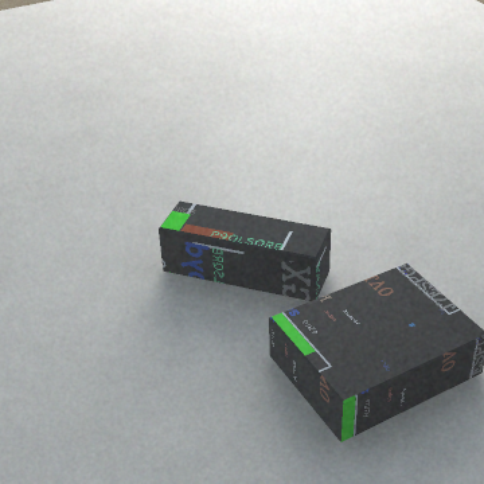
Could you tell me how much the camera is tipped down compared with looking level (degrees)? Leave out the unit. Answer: 37
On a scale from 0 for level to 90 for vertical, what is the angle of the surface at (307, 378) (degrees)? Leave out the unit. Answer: 90
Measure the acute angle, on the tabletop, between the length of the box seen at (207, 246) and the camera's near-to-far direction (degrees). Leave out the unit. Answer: 68
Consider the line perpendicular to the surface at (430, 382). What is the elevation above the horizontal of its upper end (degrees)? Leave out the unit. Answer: 0
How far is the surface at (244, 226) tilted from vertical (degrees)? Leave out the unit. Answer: 90
